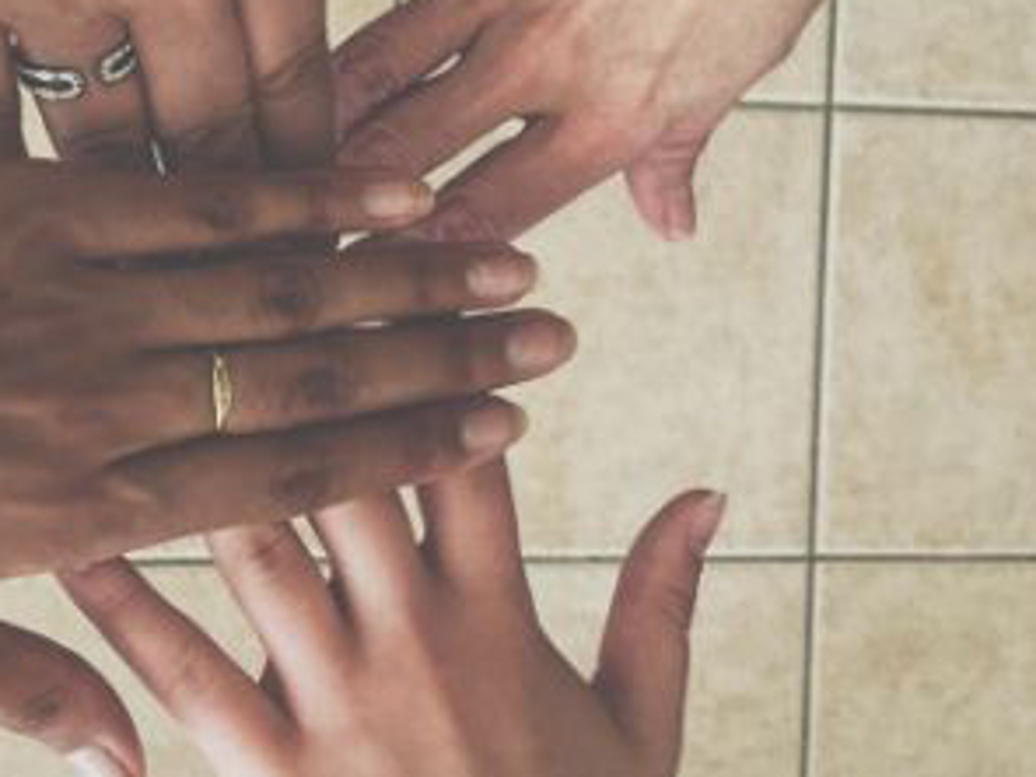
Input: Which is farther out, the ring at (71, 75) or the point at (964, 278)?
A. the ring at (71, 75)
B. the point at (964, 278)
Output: B
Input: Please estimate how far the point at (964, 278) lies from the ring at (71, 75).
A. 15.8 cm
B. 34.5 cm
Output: B
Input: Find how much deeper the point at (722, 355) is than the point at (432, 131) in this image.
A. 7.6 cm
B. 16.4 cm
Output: B
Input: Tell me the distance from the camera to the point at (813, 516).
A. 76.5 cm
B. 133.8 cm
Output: A
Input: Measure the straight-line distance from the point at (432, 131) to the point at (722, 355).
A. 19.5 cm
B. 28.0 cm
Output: A
